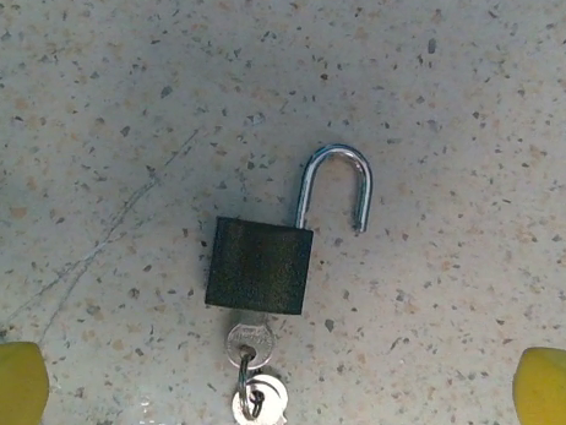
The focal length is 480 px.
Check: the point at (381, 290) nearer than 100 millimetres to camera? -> no
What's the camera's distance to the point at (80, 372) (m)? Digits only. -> 0.156
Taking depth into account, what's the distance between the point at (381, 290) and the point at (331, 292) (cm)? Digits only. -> 1.8
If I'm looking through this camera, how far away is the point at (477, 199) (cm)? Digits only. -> 17.4
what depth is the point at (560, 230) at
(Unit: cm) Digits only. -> 17.9
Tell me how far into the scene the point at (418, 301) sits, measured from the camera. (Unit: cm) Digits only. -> 17.2
